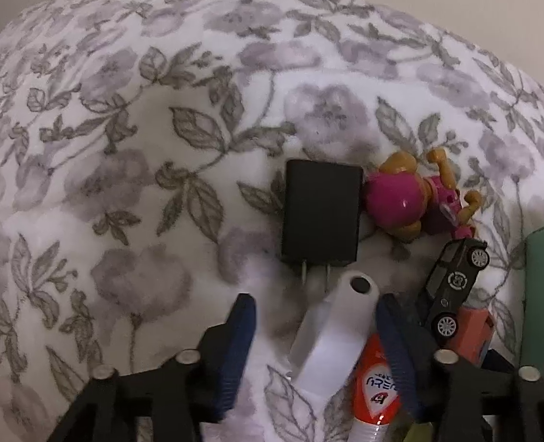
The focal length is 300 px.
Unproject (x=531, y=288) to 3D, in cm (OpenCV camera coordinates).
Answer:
(18.2, 4.9, 14.5)

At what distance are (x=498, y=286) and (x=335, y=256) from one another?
5.03 inches

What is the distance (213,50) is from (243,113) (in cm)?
8.2

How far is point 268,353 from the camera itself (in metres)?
0.149

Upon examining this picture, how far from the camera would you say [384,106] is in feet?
0.658

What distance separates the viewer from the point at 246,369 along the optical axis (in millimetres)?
147

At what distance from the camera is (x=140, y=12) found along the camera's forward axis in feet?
0.836

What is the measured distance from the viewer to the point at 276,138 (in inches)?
7.54

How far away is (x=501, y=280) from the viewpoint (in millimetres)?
157

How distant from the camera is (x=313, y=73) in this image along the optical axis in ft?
0.693

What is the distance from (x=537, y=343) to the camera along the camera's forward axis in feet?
0.402

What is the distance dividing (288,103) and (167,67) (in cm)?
11.4

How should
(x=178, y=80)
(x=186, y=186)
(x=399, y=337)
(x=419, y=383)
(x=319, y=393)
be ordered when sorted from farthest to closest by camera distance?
(x=178, y=80), (x=186, y=186), (x=319, y=393), (x=399, y=337), (x=419, y=383)

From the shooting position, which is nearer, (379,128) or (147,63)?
(379,128)

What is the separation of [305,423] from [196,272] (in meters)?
0.105

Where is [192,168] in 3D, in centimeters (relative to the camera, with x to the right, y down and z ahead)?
(-5.2, -3.3, 18.5)

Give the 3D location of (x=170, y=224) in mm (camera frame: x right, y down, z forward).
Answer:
(-62, 2, 173)

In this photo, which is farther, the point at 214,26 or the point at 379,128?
the point at 214,26

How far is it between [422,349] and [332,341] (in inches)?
1.61

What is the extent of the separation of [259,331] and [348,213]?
0.261 ft

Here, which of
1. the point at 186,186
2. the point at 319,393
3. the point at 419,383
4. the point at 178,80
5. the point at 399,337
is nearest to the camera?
the point at 419,383

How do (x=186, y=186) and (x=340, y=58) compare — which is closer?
(x=186, y=186)

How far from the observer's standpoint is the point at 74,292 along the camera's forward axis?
0.522 ft
